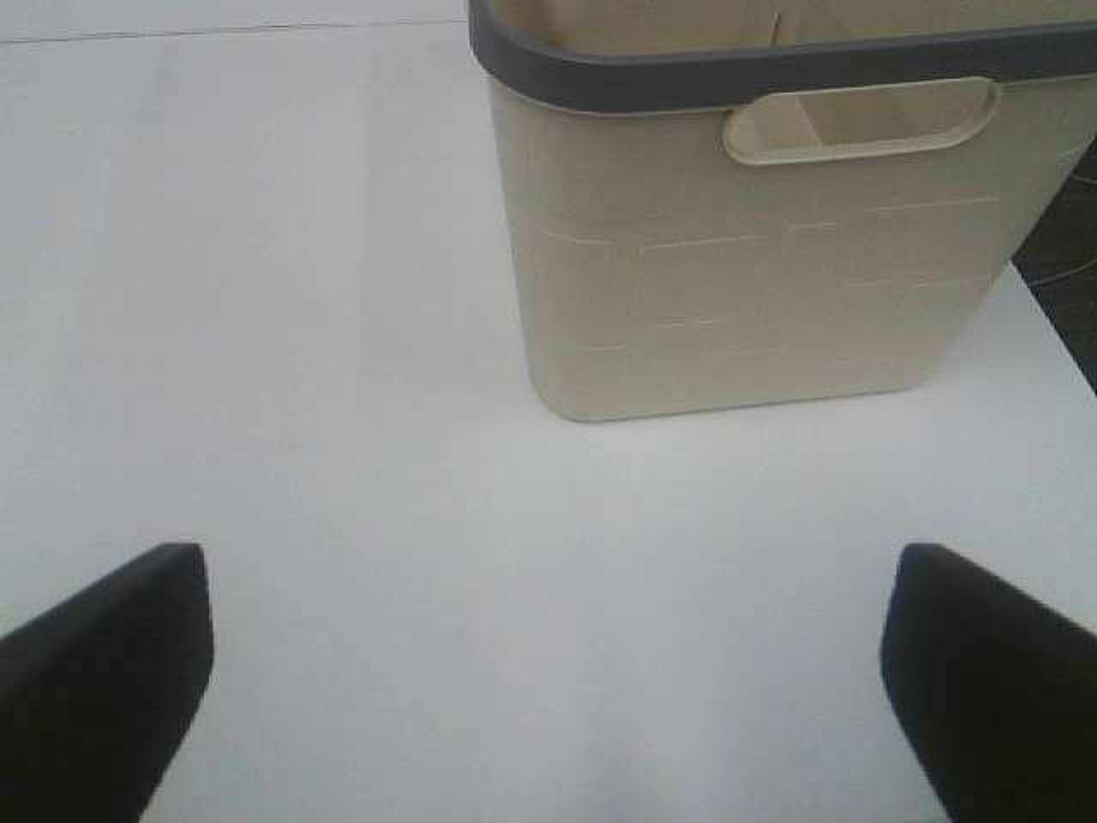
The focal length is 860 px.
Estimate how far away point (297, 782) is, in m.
0.329
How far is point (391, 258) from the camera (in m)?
0.509
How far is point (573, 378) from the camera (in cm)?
40.0
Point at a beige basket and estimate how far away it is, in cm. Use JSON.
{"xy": [755, 240], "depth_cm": 31.9}
